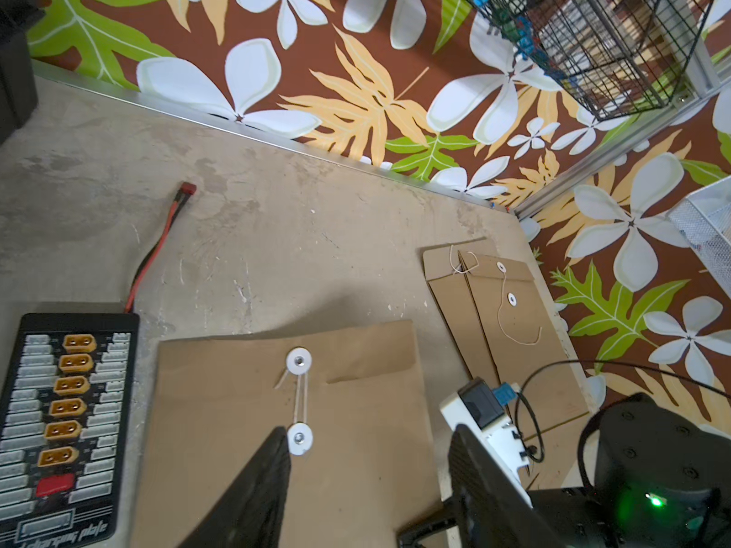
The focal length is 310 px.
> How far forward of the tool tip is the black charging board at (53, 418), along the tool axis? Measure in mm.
79 mm.
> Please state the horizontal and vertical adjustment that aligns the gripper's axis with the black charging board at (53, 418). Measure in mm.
215 mm to the left, 88 mm down.
